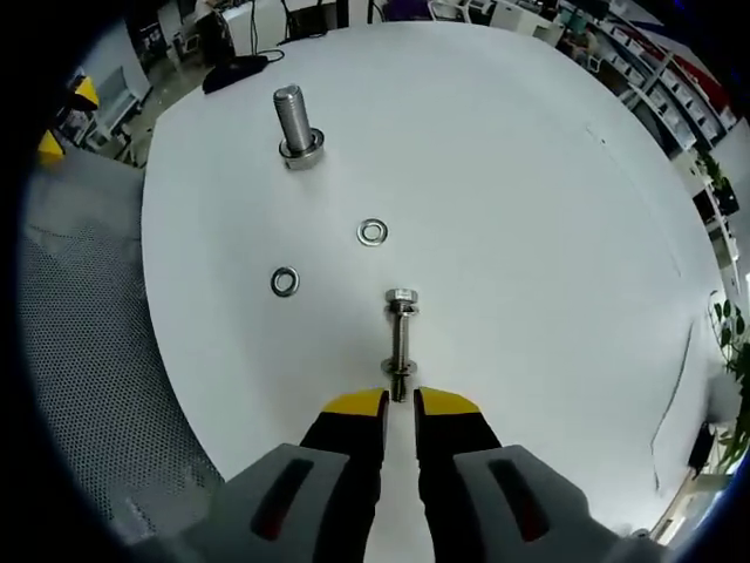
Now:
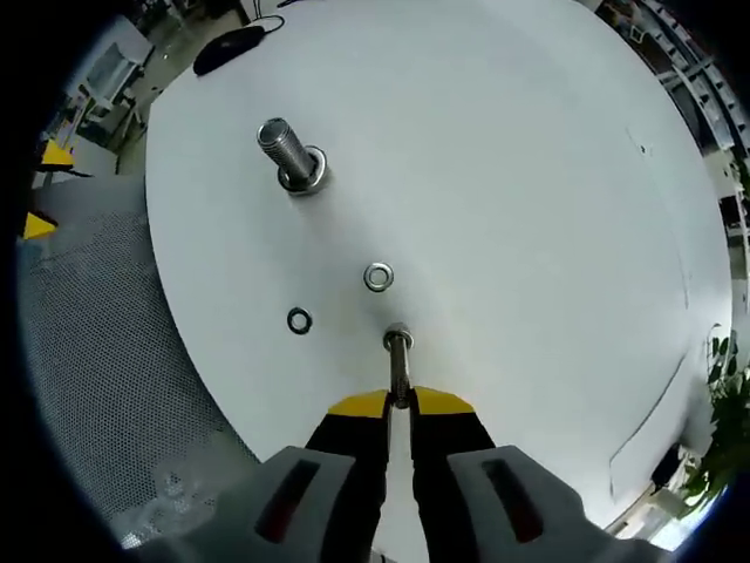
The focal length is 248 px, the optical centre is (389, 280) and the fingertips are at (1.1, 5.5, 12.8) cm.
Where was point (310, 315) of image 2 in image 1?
[296, 275]
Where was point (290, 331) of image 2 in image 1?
[273, 293]
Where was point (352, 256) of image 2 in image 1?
[343, 216]
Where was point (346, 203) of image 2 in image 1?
[339, 174]
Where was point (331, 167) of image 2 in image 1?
[325, 149]
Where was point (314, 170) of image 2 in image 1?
[313, 142]
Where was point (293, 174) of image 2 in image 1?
[294, 141]
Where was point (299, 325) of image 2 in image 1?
[283, 286]
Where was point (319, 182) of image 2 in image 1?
[315, 154]
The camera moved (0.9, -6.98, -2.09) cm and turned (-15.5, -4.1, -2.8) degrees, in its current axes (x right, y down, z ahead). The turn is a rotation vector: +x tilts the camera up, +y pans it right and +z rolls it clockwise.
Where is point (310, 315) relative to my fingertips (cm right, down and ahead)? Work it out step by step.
In image 1: (296, 275)
Lens distortion: small
Without the rotation = (296, 275) rotated by (15.5, 4.1, 2.8) degrees = (314, 202)
Shift in y = 202 - 315 = -113 px
Pixels from centre = 202 - 280 = -78 px
Depth = (focal length * move down - pixels from centre * move ahead) / shift = (248 * (-6.98) - (-78) * (-2.09)) / (-113) = (-1731.04 - 163.02) / (-113) = -1894.06 / (-113) = 16.8 cm
Right of the camera ≈ -5.6 cm
Down from the camera ≈ 2.4 cm
Offset = (right, down, depth) - fingertips = (-5.6, 2.4, 16.8) - (1.1, 5.5, 12.8) = (-6.7, -3.1, 4.0) cm
Is that point where the fingertips would close? no
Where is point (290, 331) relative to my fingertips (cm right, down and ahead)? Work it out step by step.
In image 1: (273, 293)
Lens distortion: small
Without the rotation = (273, 293) rotated by (15.5, 4.1, 2.8) degrees = (293, 220)
Shift in y = 220 - 331 = -111 px
Pixels from centre = 220 - 280 = -60 px
Depth = (focal length * move down - pixels from centre * move ahead) / shift = (248 * (-6.98) - (-60) * (-2.09)) / (-111) = (-1731.04 - 125.4) / (-111) = -1856.44 / (-111) = 16.7 cm
Right of the camera ≈ -7.3 cm
Down from the camera ≈ 3.7 cm
Offset = (right, down, depth) - fingertips = (-7.3, 3.7, 16.7) - (1.1, 5.5, 12.8) = (-8.4, -1.8, 3.9) cm
Is that point where the fingertips would close? no
